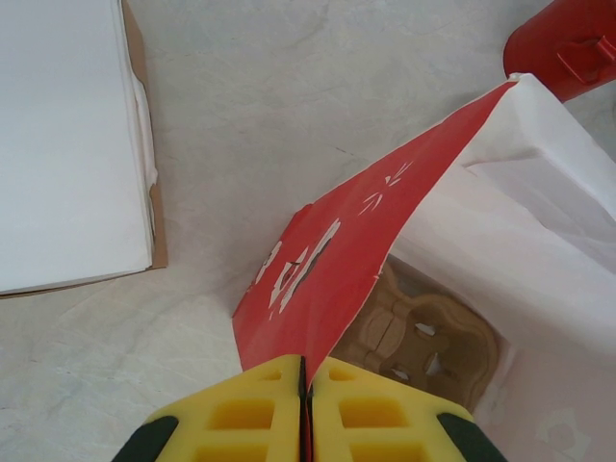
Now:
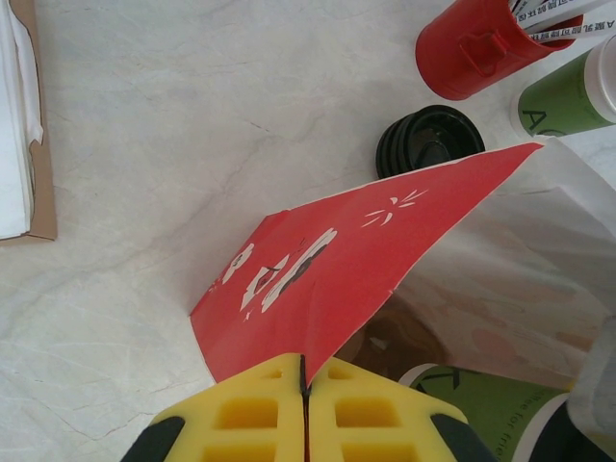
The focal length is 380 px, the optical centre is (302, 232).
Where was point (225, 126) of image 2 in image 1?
[312, 153]
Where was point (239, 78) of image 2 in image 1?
[323, 105]
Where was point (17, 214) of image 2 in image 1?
[142, 251]
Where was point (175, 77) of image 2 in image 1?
[265, 110]
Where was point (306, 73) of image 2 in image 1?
[389, 94]
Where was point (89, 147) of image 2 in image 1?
[192, 182]
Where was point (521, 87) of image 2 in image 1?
out of view
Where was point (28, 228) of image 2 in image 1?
[150, 263]
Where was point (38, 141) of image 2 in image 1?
[155, 183]
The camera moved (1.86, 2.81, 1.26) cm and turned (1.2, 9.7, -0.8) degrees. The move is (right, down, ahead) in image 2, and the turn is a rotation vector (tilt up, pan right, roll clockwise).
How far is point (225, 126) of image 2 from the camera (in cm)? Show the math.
In image 1: (312, 153)
Lens distortion: small
Without the rotation = (312, 153) rotated by (-1.2, -9.7, 0.8) degrees = (248, 160)
Parallax in y = 160 - 126 = 34 px
Pixels from centre = 160 - 232 = -72 px
Depth = (focal length * move down - pixels from centre * move ahead) / parallax = (380 * 2.81 - (-72) * 1.26) / 34 = (1067.8 - (-90.72)) / 34 = 1158.52 / 34 = 34.1 cm
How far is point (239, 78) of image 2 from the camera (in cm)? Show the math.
In image 1: (323, 105)
Lens distortion: small
Without the rotation = (323, 105) rotated by (-1.2, -9.7, 0.8) degrees = (260, 113)
Parallax in y = 113 - 78 = 35 px
Pixels from centre = 113 - 232 = -119 px
Depth = (focal length * move down - pixels from centre * move ahead) / parallax = (380 * 2.81 - (-119) * 1.26) / 35 = (1067.8 - (-149.94)) / 35 = 1217.74 / 35 = 34.8 cm
